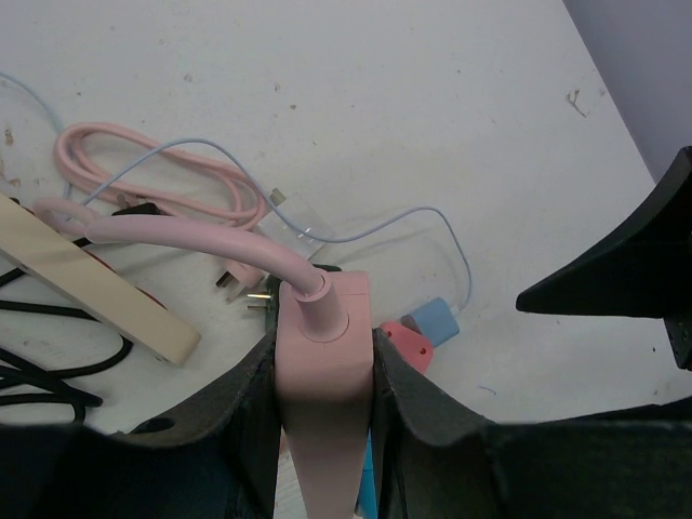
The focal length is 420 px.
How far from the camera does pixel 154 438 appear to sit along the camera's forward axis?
6.2cm

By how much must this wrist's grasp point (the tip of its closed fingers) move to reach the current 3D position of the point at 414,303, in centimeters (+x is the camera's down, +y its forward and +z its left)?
(1.8, 29.4, -7.3)

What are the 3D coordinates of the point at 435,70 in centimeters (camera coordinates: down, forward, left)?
(-25.0, 54.4, -10.7)

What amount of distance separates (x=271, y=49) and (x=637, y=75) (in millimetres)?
601

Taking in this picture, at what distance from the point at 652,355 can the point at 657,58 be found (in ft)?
1.511

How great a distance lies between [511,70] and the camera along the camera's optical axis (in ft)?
1.968

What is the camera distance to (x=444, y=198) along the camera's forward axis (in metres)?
0.494

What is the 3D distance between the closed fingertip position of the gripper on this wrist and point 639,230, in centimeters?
17.3

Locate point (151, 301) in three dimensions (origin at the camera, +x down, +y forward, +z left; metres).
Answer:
(0.028, 0.306, 0.147)

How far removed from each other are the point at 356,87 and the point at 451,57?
0.532ft

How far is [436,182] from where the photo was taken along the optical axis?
0.496 meters

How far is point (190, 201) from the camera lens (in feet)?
1.245

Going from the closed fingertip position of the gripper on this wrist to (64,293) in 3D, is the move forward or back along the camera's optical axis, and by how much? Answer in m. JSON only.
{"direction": "forward", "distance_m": 0.137}

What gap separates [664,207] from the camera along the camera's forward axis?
0.202 m

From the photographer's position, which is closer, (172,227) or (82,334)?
(172,227)

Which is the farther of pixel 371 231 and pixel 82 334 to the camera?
pixel 371 231

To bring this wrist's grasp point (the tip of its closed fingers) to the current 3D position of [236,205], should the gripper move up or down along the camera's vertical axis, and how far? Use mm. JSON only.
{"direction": "up", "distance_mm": 79}

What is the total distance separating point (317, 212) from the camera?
0.431 m

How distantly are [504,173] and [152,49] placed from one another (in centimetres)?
42.4

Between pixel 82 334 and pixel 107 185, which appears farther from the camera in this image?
pixel 107 185

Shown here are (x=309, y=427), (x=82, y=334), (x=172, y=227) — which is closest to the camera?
(x=172, y=227)

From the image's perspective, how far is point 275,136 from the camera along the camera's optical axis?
437mm

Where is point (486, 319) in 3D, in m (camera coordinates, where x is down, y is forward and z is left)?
(0.063, 0.469, -0.148)

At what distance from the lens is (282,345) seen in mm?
115

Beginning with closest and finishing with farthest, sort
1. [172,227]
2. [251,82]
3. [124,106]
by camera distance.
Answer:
[172,227] → [124,106] → [251,82]

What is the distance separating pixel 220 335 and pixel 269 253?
0.292m

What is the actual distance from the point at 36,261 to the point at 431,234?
0.359 metres
